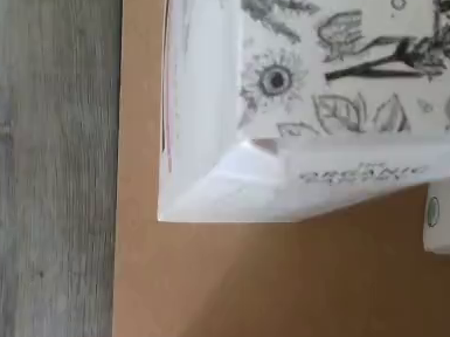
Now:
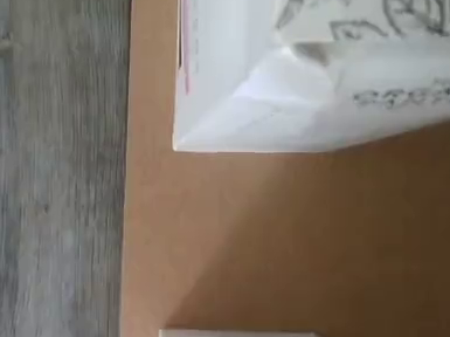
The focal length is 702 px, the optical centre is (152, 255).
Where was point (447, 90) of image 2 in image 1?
[370, 171]
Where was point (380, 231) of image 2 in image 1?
[341, 291]
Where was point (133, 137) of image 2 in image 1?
[122, 210]
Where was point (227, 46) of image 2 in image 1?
[203, 136]
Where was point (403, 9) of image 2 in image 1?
[330, 114]
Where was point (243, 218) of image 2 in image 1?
[221, 280]
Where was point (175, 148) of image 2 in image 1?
[160, 218]
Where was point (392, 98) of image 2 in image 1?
[329, 178]
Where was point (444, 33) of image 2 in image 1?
[361, 131]
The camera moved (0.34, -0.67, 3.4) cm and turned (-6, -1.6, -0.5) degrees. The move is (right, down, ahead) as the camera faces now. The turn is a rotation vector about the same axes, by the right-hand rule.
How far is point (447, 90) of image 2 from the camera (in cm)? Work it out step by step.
Match in image 1: (370, 171)
Lens distortion: small
With the camera's turn undone = (370, 171) rotated by (6, 1.6, 0.5) degrees = (397, 96)
Shift in x = 397 − 447 = -50 px
Pixels from centre = 397 − 152 = 245 px
Depth = (focal length × move right − pixels from centre × move ahead) ÷ shift = (702 × 0.34 − 245 × 3.4) ÷ (-50) = (238.68 − 833) ÷ (-50) = -594.32 ÷ (-50) = 11.9 cm
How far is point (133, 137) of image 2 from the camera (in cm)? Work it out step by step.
Match in image 1: (122, 210)
Lens distortion: small
With the camera's turn undone = (122, 210) rotated by (6, 1.6, 0.5) degrees = (142, 135)
Shift in x = 142 − 133 = 9 px, too small to triangulate
Depth by eye ≈ 29.0 cm
